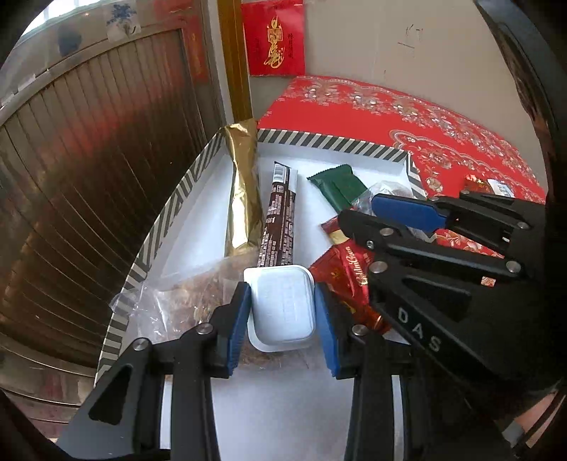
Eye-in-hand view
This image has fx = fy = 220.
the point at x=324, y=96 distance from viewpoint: 387mm
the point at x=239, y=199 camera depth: 166mm
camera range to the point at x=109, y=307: 292mm
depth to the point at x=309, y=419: 104mm
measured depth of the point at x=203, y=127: 500mm
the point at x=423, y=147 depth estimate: 281mm
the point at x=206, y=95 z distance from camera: 464mm
